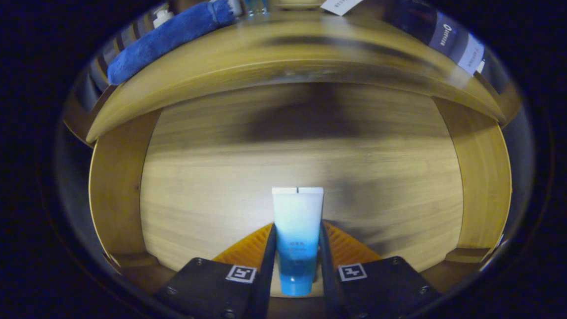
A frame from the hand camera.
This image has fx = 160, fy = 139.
camera range to the surface at (356,193): 157 millimeters
the surface at (315,168) vs the surface at (379,91) farther: the surface at (379,91)
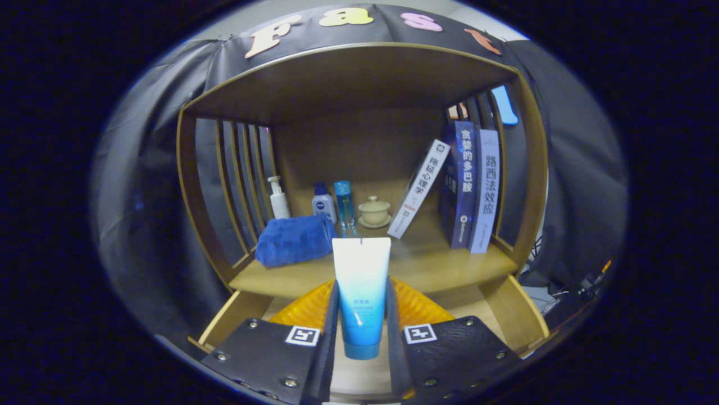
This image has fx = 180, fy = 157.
camera range to the tube at (360,292): 109 millimeters
the surface at (305,312) vs the surface at (327,136) farther: the surface at (327,136)
